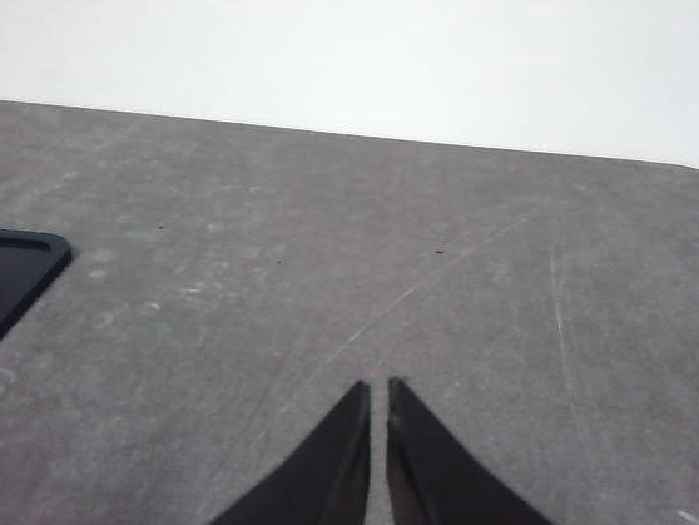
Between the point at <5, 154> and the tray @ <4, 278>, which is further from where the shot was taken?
The point at <5, 154>
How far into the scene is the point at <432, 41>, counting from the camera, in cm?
64.2 cm
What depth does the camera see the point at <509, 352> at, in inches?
14.0 in
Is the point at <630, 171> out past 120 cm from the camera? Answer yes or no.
No
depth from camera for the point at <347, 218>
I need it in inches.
19.9 in
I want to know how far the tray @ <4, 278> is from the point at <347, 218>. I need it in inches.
10.2 in
